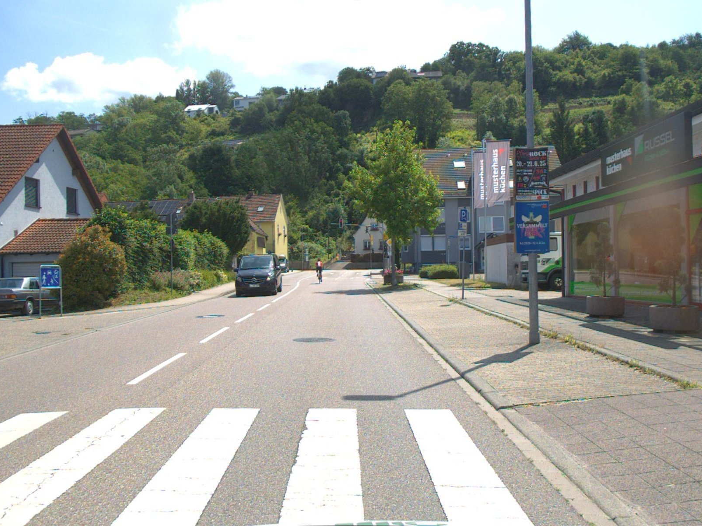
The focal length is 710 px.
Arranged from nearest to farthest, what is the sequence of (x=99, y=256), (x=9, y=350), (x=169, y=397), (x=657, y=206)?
(x=169, y=397) → (x=9, y=350) → (x=657, y=206) → (x=99, y=256)

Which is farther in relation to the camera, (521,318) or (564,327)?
(521,318)

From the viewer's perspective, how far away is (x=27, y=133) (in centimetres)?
3445

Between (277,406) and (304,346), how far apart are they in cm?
521

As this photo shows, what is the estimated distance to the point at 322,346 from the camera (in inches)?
499

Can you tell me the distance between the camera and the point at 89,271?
25.6 meters

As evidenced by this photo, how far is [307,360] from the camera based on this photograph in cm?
1097

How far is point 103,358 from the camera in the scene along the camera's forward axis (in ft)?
38.1

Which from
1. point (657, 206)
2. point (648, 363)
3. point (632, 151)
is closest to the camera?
point (648, 363)

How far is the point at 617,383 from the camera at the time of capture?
8.30 metres

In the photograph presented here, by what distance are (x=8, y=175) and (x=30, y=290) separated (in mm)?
7284

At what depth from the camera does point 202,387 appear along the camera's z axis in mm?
8538

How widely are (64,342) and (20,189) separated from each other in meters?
20.1

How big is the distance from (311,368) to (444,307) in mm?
12558

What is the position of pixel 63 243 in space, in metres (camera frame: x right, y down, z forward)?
(-12.42, -0.78, 30.65)

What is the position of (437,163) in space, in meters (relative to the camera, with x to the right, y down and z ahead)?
(9.18, -10.01, 74.87)

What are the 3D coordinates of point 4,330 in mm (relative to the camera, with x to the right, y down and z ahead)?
(-9019, 1671, 18478)

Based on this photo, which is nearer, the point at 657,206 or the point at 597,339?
the point at 597,339

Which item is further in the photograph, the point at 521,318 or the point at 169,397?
the point at 521,318

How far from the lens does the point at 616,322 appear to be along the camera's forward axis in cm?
1476

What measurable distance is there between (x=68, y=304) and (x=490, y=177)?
2076 cm

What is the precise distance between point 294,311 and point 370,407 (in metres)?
13.9

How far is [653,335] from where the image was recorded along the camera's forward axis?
12.2m
